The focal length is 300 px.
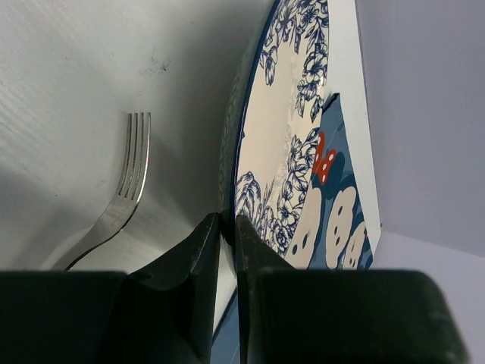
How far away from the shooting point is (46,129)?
0.12 meters

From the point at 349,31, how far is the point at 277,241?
0.30m

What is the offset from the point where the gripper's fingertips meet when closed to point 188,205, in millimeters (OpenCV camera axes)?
(-29, -4, 52)

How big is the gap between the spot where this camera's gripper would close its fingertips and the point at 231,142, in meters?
0.04

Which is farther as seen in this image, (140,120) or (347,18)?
(347,18)

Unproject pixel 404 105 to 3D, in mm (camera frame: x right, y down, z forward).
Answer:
(279, -138, 495)

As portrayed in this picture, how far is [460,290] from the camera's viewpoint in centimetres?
75.3

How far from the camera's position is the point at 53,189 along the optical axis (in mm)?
131

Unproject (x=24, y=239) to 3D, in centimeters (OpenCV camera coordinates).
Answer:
(-9.2, 2.2, 12.4)

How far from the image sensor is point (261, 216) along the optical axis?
0.21 m

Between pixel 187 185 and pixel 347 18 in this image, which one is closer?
pixel 187 185

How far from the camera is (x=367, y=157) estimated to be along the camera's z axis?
563 millimetres

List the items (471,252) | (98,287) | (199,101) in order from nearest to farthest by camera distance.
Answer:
(98,287) < (199,101) < (471,252)

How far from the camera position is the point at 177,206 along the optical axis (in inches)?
7.58

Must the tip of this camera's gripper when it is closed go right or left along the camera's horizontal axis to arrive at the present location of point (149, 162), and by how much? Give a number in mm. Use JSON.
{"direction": "left", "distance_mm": 46}

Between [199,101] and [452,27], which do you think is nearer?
[199,101]

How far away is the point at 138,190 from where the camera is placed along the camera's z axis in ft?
0.55

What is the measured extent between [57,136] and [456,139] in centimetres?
59.0

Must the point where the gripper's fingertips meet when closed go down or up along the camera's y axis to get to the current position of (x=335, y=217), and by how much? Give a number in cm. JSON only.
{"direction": "down", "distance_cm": 3.2}

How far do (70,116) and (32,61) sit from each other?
0.080 ft

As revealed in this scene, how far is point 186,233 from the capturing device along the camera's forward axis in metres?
0.20

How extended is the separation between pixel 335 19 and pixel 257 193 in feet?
0.84

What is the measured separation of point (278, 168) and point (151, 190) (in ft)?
0.34

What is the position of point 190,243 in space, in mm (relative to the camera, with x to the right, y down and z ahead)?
(-17, 19, 101)

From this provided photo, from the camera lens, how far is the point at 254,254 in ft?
0.30

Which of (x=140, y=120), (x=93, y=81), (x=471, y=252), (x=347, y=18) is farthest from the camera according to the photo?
(x=471, y=252)

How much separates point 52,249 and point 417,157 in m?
0.63
